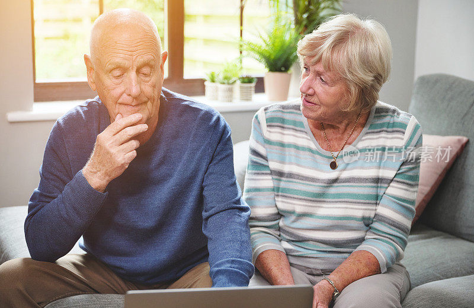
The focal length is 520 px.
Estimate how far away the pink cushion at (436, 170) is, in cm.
222.5
